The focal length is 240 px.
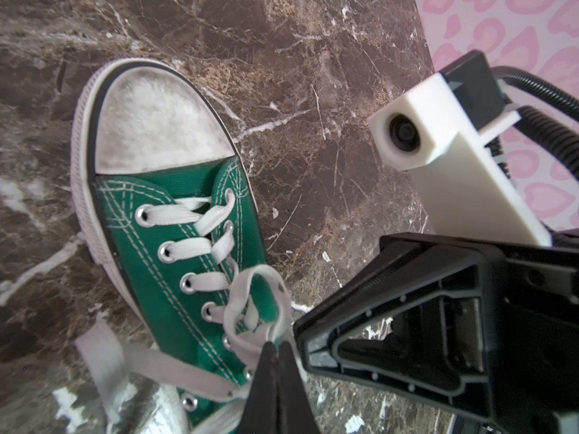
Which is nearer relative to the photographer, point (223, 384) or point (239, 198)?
point (223, 384)

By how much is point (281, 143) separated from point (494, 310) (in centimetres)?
17.4

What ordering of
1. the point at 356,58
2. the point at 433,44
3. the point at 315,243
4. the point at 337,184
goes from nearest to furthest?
the point at 315,243
the point at 337,184
the point at 356,58
the point at 433,44

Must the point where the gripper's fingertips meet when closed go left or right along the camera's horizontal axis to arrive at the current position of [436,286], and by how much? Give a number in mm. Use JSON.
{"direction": "right", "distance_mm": 66}

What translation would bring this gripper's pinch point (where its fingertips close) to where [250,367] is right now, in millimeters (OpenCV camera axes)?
(-13, 18, 23)

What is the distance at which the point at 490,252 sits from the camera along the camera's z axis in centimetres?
10.1

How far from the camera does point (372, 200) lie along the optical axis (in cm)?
29.9

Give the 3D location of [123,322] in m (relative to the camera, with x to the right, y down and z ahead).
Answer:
(-0.089, 0.053, 0.125)

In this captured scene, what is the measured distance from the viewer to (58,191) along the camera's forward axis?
0.115 metres

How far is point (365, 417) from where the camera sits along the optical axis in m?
0.240

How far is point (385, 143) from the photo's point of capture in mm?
131

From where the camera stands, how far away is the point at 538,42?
18.31 inches

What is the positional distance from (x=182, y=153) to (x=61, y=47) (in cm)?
9.0

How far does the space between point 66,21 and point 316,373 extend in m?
0.212

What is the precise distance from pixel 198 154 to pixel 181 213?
0.031m

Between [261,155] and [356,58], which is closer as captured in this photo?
[261,155]

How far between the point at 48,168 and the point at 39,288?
0.179ft

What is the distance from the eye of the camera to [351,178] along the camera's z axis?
0.908ft

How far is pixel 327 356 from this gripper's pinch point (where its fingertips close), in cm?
2.5

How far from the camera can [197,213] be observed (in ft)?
0.392

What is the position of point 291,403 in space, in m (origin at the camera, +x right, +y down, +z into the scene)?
(0.000, 0.046, 0.064)

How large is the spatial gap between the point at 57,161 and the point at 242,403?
5.74 inches

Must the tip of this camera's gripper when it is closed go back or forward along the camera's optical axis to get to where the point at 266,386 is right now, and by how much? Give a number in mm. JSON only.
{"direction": "back", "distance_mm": 24}

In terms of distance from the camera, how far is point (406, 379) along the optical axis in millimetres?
105

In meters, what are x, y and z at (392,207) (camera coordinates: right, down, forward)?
(0.134, -0.012, 0.328)

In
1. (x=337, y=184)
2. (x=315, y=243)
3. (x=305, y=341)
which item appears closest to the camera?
(x=305, y=341)

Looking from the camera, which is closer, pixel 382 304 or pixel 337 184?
pixel 382 304
